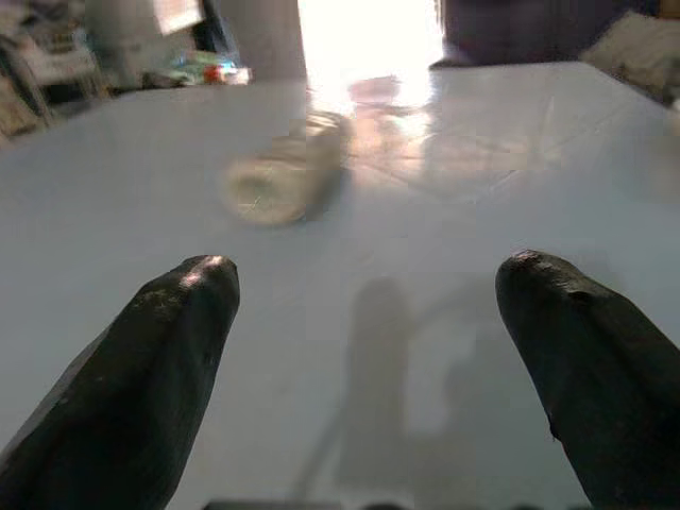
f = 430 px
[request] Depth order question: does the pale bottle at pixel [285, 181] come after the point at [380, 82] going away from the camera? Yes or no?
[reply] no
